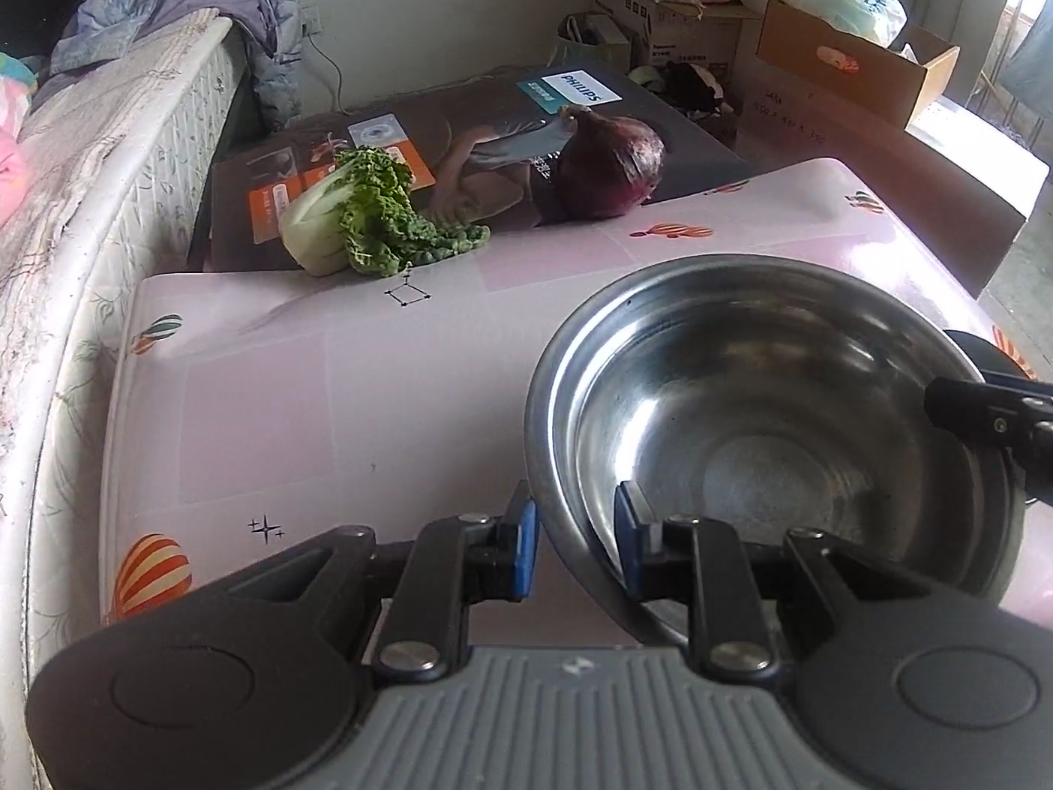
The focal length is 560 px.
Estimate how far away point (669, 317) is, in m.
0.19
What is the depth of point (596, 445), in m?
0.17
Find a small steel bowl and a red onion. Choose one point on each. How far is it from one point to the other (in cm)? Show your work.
Small steel bowl: at (756, 390), depth ≈ 19.8 cm
Red onion: at (610, 167), depth ≈ 42.0 cm
Offset in the image plane ≈ 16.8 cm
Depth offset = 42.0 - 19.8 = 22.2 cm
Distance = √(offset in the image plane² + depth offset²) = √(16.8² + 22.2²) = 27.8 cm
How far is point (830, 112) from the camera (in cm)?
80.6
